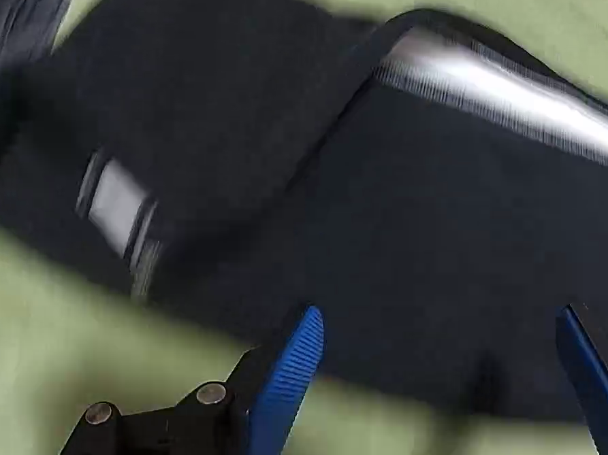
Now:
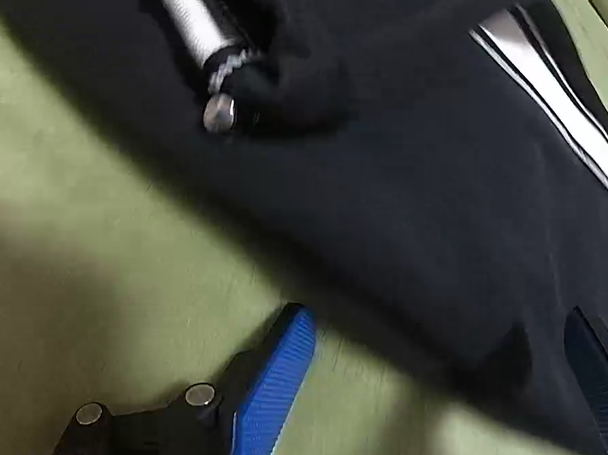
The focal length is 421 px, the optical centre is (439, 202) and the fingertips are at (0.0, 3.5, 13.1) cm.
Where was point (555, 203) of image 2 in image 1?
[523, 194]
